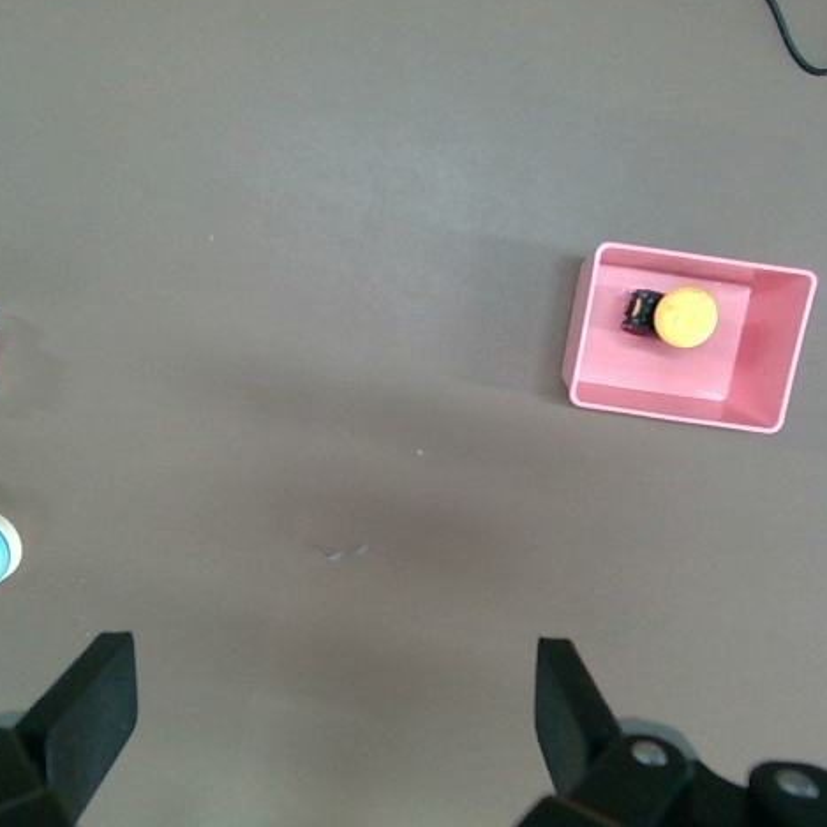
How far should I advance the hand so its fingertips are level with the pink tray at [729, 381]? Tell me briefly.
Looks like 0.355 m.
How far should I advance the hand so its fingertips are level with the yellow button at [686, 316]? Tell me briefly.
Looks like 0.276 m.
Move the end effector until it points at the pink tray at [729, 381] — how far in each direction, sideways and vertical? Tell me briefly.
Just 0.273 m to the right and 0.037 m up.
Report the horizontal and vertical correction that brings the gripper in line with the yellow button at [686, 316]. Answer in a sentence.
Translate 0.203 m to the right and 0.085 m up.
